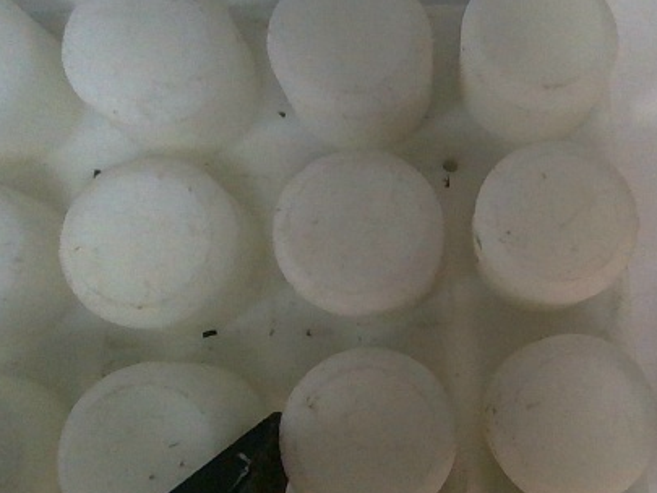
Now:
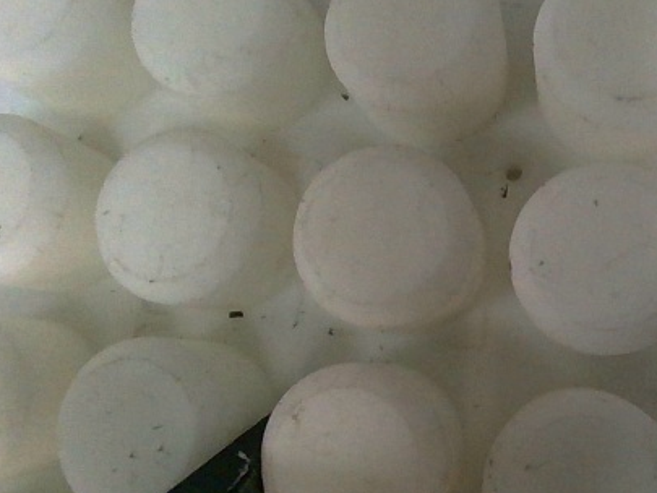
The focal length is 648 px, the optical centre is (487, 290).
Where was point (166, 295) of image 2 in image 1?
moved
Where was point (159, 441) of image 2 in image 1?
moved
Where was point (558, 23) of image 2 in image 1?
moved
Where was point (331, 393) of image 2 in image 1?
moved
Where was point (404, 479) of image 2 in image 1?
moved
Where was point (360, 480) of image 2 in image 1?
moved
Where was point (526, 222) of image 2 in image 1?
moved
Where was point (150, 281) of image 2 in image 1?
moved
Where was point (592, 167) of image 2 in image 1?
moved
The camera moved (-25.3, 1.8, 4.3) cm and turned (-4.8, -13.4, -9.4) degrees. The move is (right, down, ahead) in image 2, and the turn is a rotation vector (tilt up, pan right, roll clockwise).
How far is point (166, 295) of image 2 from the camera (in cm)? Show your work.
Match in image 1: it moved, so can't triangulate
Depth by eye ≈ 9.5 cm
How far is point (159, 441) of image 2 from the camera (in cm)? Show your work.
Match in image 1: it moved, so can't triangulate
Depth by eye ≈ 9.1 cm
